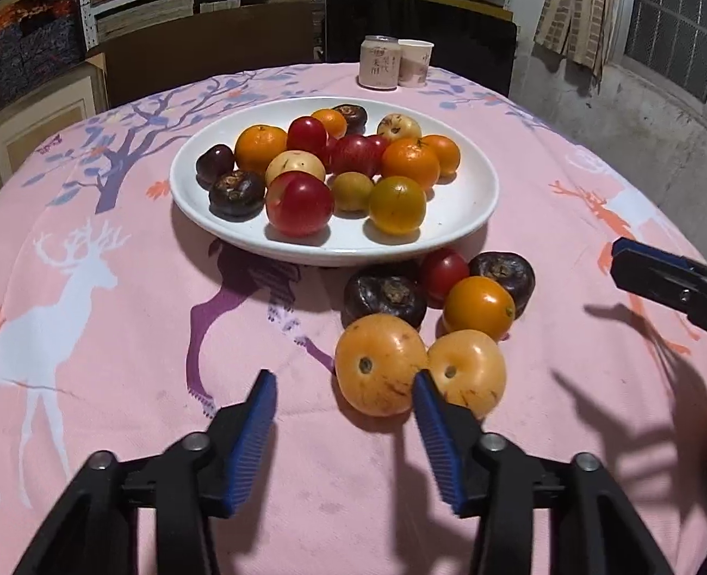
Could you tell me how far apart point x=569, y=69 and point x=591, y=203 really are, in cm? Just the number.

144.6

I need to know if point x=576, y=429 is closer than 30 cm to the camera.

Yes

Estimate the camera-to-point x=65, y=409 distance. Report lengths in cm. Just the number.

12.0

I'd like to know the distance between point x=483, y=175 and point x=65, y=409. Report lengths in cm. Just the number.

32.9

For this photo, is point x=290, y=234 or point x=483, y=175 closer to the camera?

point x=290, y=234

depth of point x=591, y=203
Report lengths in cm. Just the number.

30.2

